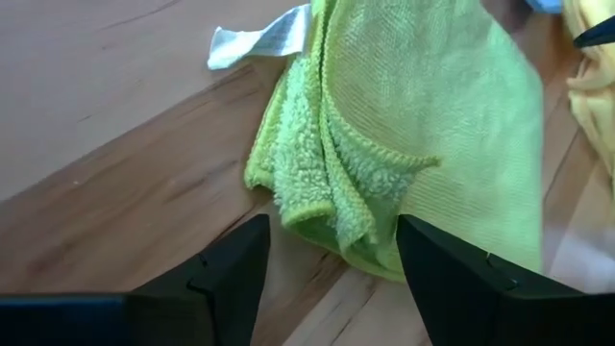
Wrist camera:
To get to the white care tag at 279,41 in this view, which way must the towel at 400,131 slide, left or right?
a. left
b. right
a
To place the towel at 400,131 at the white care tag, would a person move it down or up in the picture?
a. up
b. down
a
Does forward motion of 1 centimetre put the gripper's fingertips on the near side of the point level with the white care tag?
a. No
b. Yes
b
